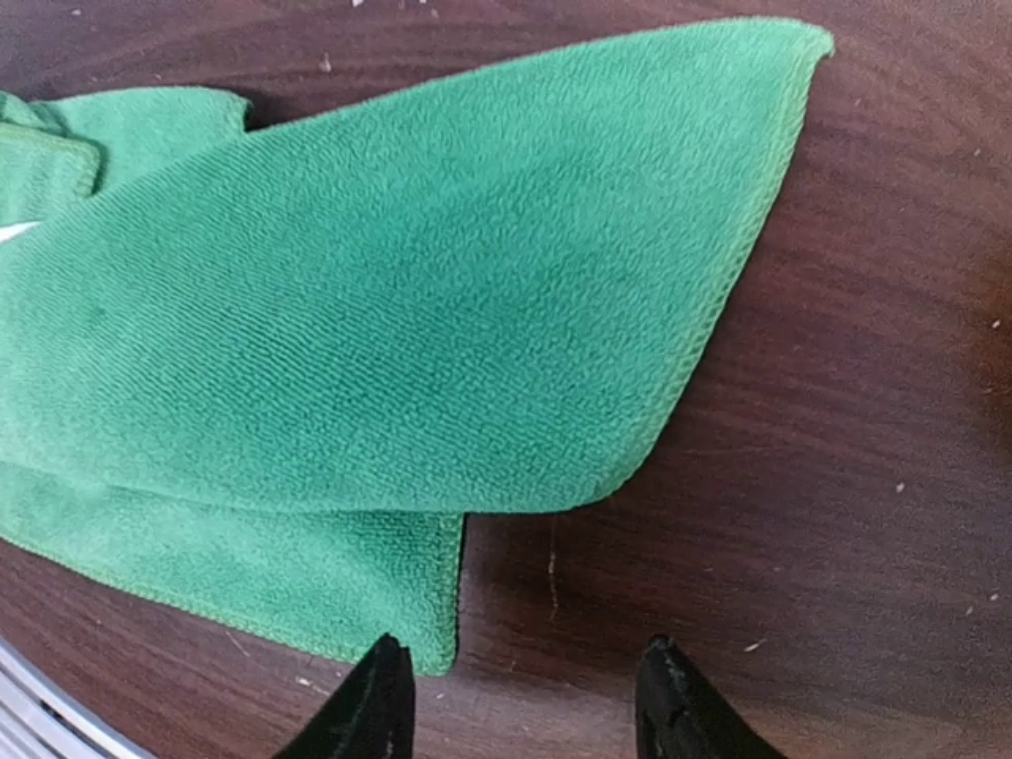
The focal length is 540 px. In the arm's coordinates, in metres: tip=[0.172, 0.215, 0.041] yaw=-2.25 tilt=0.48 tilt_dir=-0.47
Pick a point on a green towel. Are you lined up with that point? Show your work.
Green towel: pixel (353, 328)
Going straight down, the gripper lands at: (536, 603)
Error right in the picture ~ -0.036 m
Error up in the picture ~ 0.066 m
Picture right, in the arm's axes = (cos(yaw), sin(yaw)) = (cos(-2.25), sin(-2.25)) = (-0.628, -0.778)
Picture up, in the arm's axes = (-sin(yaw), cos(yaw)) = (0.778, -0.628)
Move = error right * picture right + error up * picture up = -0.036 * (-0.628, -0.778) + 0.066 * (0.778, -0.628) = (0.074, -0.013) m
New position = tip + move = (0.172, 0.215) + (0.074, -0.013) = (0.246, 0.202) m
Length of the move = sqrt(0.074**2 + (-0.013)**2) = 0.075 m
Lined up (within 0.02 m)? 0.075 >= 0.02, so no
